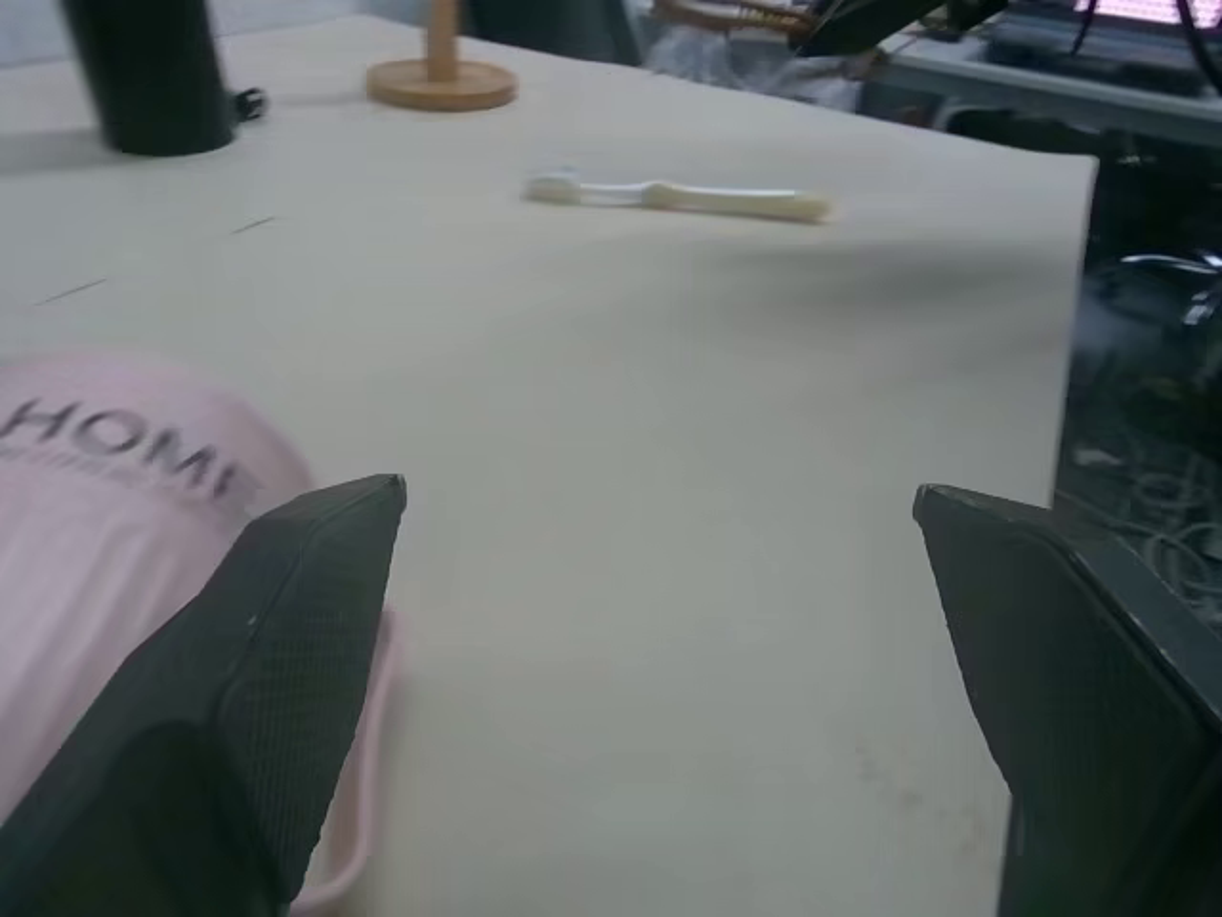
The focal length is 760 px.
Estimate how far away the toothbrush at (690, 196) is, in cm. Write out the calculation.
True size ≈ 18.1 cm
Opposite edges: (526, 184), (829, 207)
Size in pixels = √((829 − 526)² + (207 − 184)²) = 304 px
Distance = focal length × true size / size in pixels = 760 × 18.1 / 304 = 45.3 cm
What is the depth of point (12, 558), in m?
0.127
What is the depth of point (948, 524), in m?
0.093
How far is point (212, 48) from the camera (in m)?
0.465
